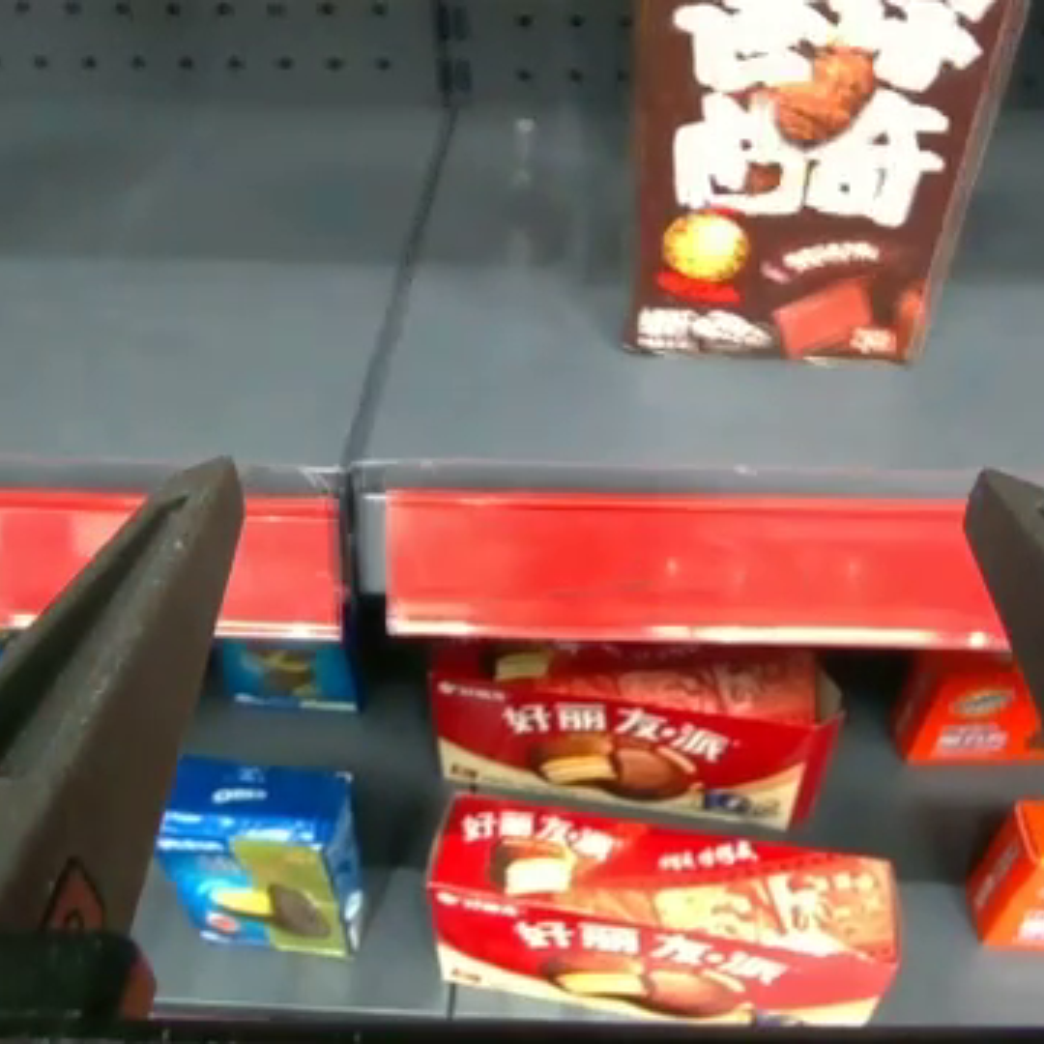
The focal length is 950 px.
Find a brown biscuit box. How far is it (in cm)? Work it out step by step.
Position in the image: (816, 102)
Opposite edges: (640, 170), (970, 183)
Apparent size = √((970 - 640)² + (183 - 170)²) = 330 px
True size ≈ 9.2 cm
Distance from the camera = focal length · true size / apparent size = 950 · 9.2 / 330 = 26.5 cm
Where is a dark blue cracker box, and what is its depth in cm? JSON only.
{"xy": [253, 845], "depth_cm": 50.7}
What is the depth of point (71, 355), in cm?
31.2
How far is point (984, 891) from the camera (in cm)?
58.5
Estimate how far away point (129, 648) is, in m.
0.090
